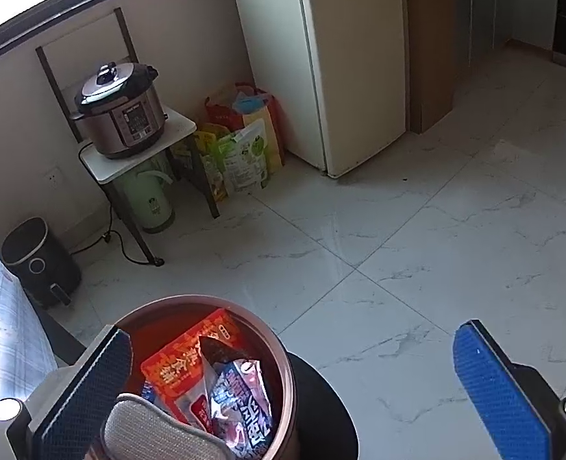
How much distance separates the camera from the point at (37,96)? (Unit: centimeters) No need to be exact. Approximately 126 cm.
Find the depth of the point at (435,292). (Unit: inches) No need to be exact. I'd estimate 48 in.
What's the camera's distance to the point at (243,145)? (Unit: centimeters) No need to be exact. Somewhere near 157 cm.
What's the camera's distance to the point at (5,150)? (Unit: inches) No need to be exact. About 50 in from the camera.
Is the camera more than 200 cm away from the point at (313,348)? nope
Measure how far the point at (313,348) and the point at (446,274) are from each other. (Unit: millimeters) I get 505 mm.
